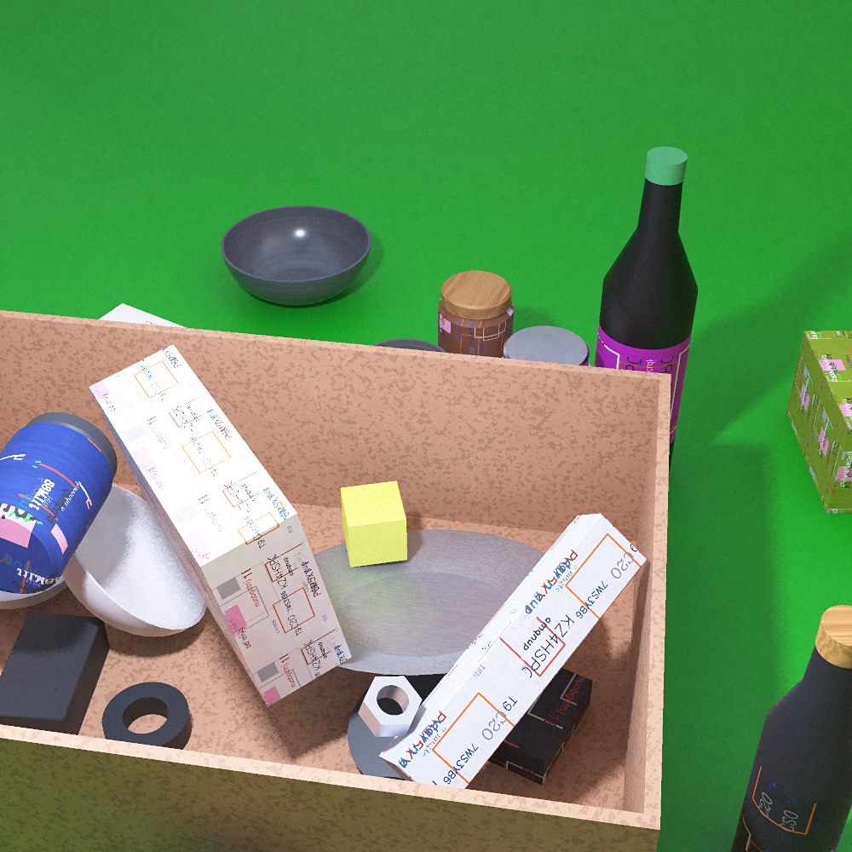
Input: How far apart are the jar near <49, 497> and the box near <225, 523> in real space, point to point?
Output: That's roughly 6in.
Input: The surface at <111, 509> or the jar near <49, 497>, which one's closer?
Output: The jar near <49, 497> is closest.
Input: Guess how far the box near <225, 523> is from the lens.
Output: Approximately 30in.
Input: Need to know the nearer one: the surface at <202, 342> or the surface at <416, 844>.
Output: The surface at <416, 844> is closest.
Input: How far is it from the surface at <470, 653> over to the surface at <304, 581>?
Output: Roughly 5in.
